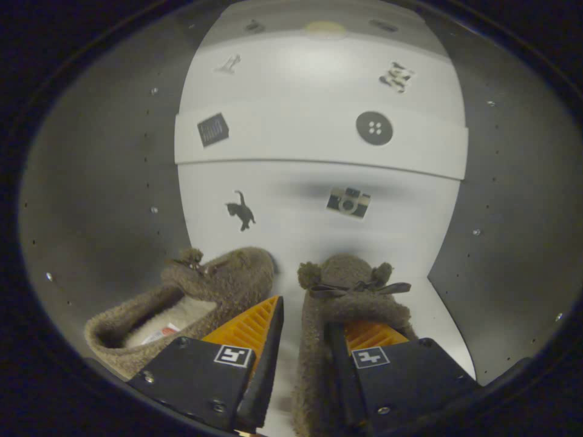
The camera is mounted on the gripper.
- depth at the spot at pixel (435, 259) (millimetres): 209
- the spot at pixel (246, 340) camera range (millimetres): 85
- 3D dist the spot at pixel (178, 216) to the spot at pixel (390, 338) (millimetres): 266
- camera-to-spot at pixel (390, 338) distance (millimetres): 76
- the spot at pixel (178, 216)/the spot at pixel (437, 307) closer to camera: spot at pixel (437, 307)
- camera-to-spot at pixel (169, 153) distance (millimetres): 197
- the spot at pixel (280, 206) z distance from camera (millimetres): 215
